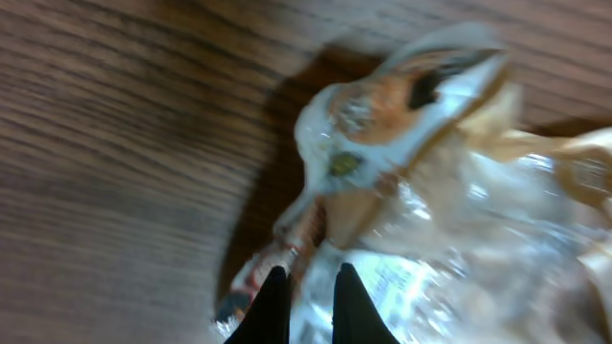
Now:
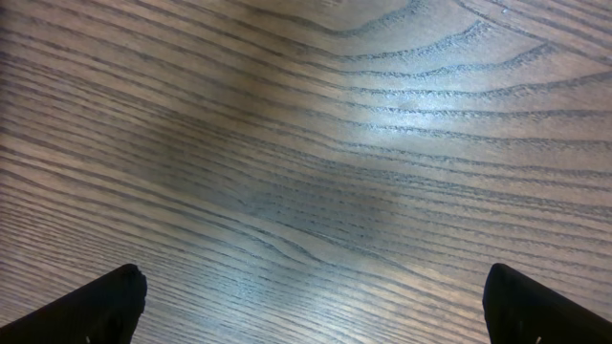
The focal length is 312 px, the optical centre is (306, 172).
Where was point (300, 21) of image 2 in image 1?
out of view
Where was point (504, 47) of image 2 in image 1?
out of view
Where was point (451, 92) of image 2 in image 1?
out of view
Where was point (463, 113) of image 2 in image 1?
out of view
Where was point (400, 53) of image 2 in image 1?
out of view
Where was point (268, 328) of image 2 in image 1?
out of view
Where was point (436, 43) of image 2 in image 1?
out of view
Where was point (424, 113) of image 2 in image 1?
out of view
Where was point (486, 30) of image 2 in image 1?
out of view
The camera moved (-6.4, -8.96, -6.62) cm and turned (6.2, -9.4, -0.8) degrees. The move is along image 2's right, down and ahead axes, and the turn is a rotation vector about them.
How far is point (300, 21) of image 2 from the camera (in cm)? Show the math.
Same point in image 1: out of view, so can't triangulate
Depth ≈ 13.8 cm
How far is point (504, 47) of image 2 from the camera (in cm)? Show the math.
Same point in image 1: out of view, so can't triangulate
Depth ≈ 13.6 cm
